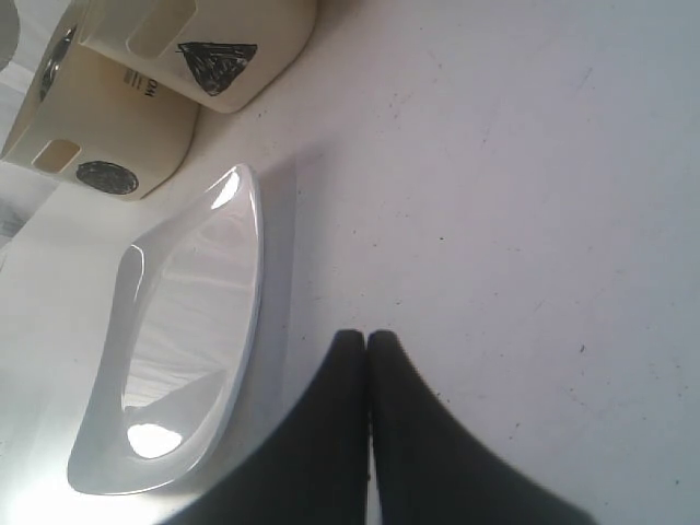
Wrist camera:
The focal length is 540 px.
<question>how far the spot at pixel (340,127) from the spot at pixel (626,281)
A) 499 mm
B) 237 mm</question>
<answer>B)</answer>
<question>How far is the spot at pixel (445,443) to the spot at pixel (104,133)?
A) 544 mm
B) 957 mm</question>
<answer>A)</answer>
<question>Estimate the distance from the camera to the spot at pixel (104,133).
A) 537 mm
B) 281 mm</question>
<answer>A)</answer>
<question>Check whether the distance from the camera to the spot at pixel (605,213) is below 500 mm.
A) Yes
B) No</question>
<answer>A)</answer>
